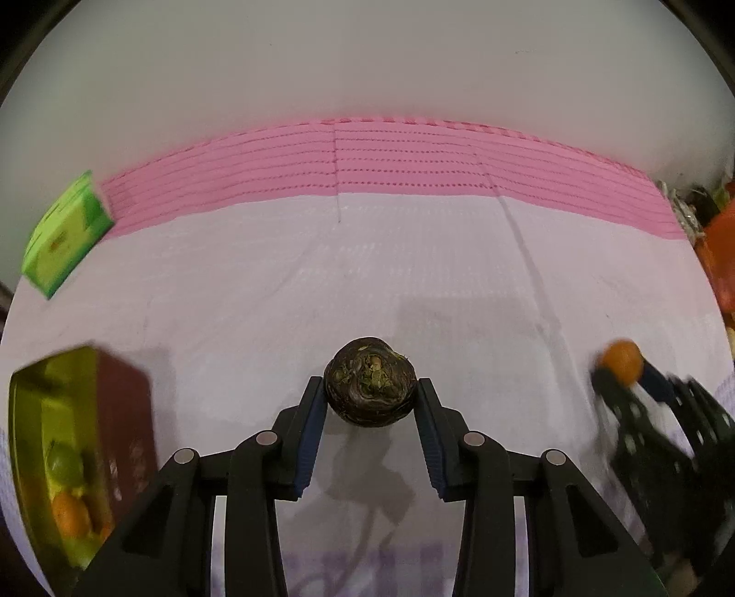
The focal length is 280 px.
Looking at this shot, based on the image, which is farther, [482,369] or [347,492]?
[482,369]

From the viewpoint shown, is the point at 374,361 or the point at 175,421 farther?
the point at 175,421

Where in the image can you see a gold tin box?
(27, 441)

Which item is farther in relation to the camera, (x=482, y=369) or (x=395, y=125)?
(x=395, y=125)

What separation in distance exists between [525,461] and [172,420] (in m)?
0.180

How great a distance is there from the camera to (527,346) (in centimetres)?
16.0

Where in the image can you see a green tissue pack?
[64,234]

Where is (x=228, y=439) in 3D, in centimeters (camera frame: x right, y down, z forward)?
(-7.8, 7.1, 13.1)

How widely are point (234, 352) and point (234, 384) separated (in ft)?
0.065

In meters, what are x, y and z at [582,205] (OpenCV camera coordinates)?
(0.242, -0.120, 0.236)

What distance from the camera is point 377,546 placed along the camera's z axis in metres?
0.109

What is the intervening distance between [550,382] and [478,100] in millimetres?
324

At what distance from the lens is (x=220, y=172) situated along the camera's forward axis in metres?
0.233

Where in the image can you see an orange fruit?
(69, 514)

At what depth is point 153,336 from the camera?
15.6cm

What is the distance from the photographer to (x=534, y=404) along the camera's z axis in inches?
5.67

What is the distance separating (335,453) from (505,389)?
0.337 ft

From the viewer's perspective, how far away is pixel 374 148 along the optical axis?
24.7 centimetres

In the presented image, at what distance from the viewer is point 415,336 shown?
16.3cm

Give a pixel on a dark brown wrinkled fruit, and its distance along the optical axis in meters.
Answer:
(370, 388), 0.104 meters

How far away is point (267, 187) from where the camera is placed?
0.723 ft

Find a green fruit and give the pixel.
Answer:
(64, 462)
